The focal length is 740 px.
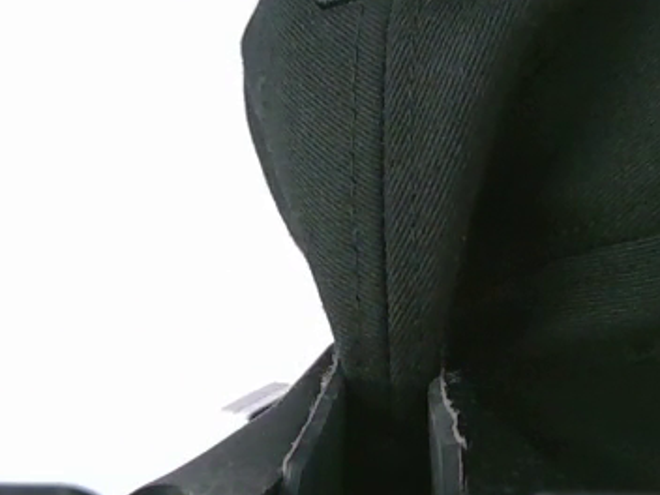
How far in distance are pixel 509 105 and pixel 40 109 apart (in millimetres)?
572

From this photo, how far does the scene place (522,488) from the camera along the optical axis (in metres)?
0.076

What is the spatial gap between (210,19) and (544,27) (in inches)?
22.97

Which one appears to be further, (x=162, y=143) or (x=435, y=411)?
(x=162, y=143)

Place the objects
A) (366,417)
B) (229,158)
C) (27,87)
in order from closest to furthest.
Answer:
(366,417), (27,87), (229,158)

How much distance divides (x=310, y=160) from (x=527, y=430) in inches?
2.66

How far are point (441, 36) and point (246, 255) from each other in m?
0.590

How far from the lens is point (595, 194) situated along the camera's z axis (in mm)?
135

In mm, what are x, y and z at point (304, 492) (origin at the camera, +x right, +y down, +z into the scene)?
(-3, 27, 82)

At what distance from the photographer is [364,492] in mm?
133

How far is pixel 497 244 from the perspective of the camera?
5.60 inches

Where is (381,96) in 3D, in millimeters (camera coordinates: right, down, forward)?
(8, -24, 119)

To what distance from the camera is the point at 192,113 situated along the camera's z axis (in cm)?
67.0

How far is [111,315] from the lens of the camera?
66.4 centimetres

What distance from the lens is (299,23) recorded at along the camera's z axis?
0.419ft

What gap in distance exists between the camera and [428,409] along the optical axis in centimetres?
12.3

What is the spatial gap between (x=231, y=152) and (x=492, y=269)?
563 millimetres

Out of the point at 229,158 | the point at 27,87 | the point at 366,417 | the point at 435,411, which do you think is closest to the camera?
the point at 435,411

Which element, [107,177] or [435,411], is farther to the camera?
[107,177]

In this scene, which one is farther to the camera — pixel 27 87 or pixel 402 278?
pixel 27 87

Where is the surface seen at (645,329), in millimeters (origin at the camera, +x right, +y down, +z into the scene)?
(60, 15, 133)

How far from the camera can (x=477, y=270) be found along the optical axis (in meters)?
0.143
